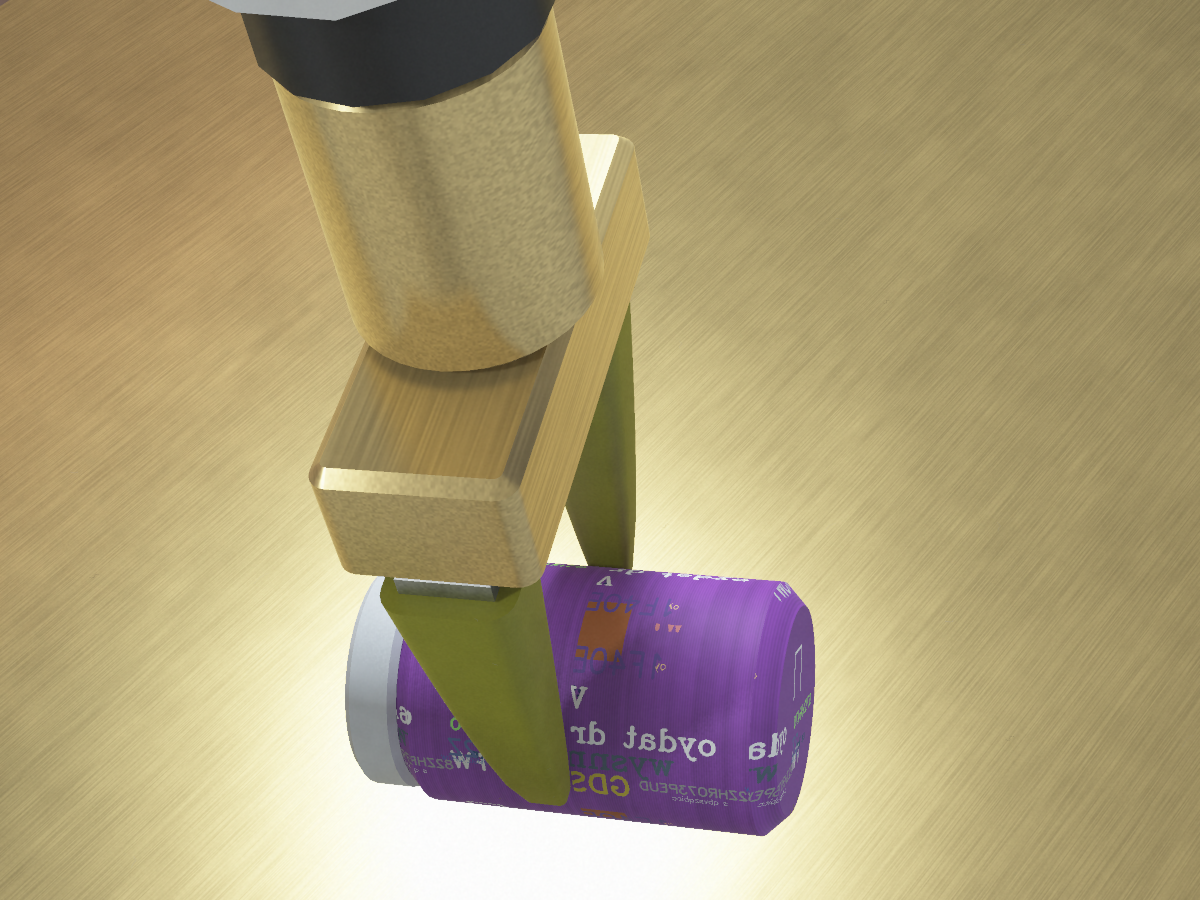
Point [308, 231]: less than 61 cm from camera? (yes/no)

No.

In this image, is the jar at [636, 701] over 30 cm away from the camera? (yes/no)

Yes.

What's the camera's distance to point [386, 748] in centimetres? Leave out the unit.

56.4

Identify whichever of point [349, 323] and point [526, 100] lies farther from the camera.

point [349, 323]

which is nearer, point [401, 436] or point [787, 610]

point [401, 436]

